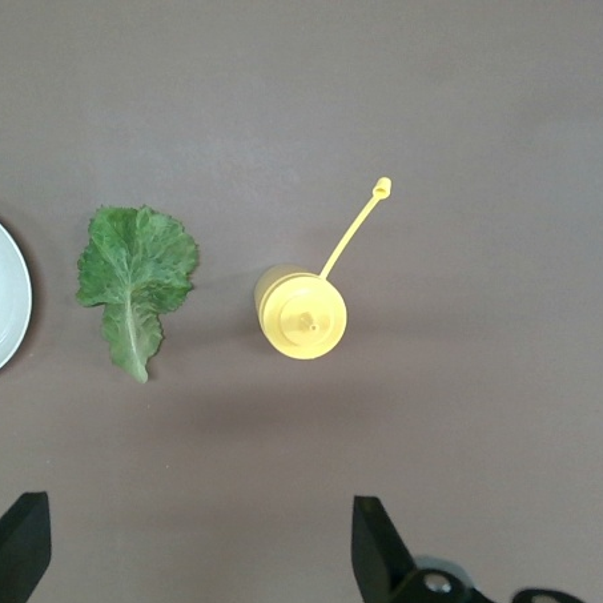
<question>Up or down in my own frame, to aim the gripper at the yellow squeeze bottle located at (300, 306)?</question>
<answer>Move the gripper up.</answer>
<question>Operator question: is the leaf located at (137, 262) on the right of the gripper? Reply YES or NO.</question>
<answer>NO</answer>
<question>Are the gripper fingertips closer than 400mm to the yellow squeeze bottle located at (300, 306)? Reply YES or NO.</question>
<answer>YES</answer>
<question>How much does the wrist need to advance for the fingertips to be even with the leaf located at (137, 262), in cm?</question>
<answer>36.4cm from the fingertips.</answer>
